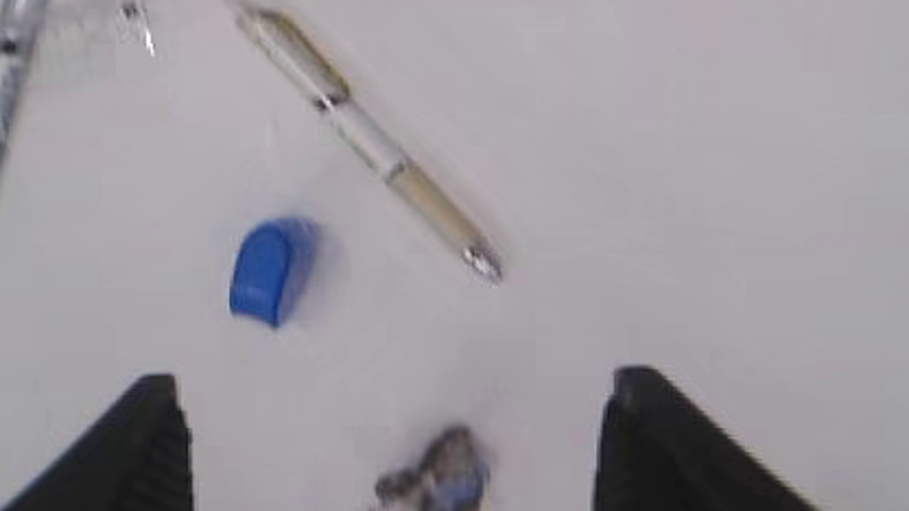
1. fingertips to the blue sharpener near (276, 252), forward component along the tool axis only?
about 22.0 centimetres
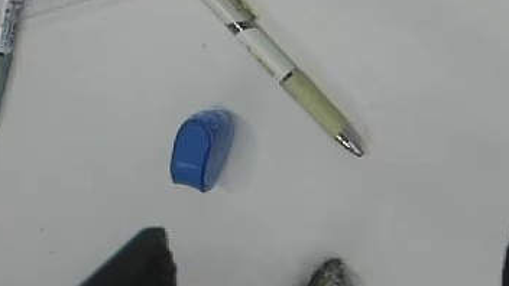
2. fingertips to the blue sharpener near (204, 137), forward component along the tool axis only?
about 20.3 centimetres
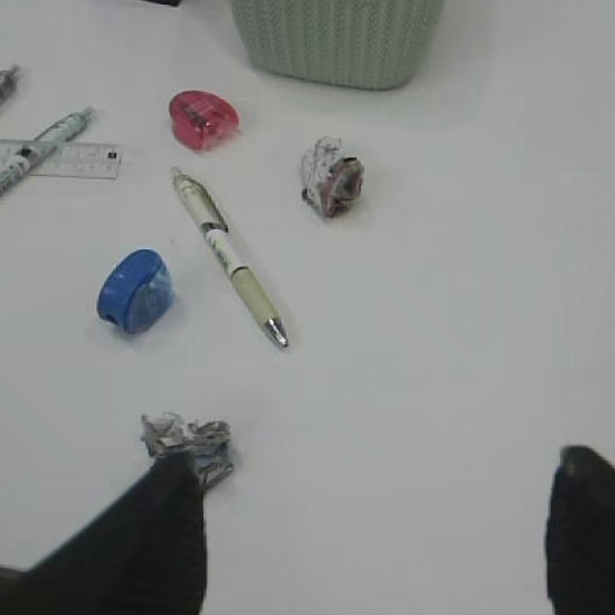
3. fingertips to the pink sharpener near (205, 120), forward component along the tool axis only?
about 38.9 centimetres
